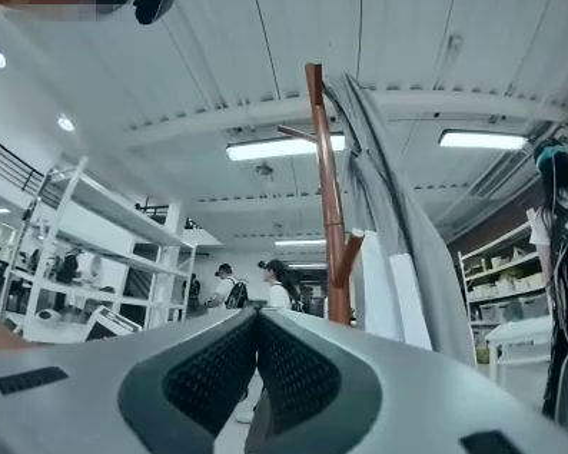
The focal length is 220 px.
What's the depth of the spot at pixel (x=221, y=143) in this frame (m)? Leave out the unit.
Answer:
2.290
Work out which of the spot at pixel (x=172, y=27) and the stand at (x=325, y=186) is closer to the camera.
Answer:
stand at (x=325, y=186)
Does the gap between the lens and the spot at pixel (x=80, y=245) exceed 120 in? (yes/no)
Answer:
No.
